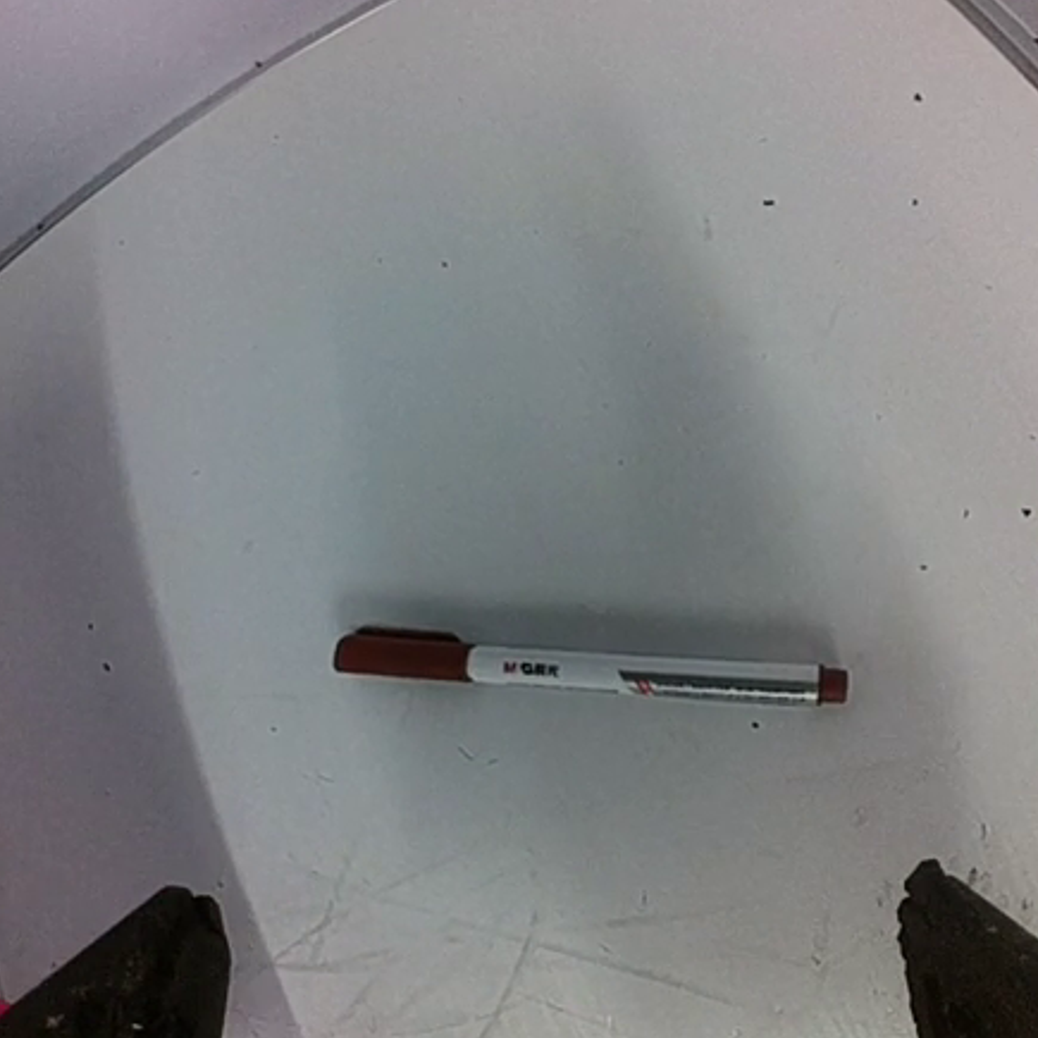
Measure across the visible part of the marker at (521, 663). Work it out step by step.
Real size ≈ 14.3 cm
Edges: (337, 648), (849, 691)
Apparent size = √((849 − 337)² + (691 − 648)²) = 514 px
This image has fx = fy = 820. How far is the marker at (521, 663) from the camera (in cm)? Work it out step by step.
Distance = focal length × real size / apparent size = 820 × 14.3 / 514 = 22.8 cm
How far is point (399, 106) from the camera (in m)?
0.30
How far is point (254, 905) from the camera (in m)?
0.23
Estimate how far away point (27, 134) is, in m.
0.33
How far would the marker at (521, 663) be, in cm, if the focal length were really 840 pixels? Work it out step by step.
Distance = focal length × real size / apparent size = 840 × 14.3 / 514 = 23.4 cm
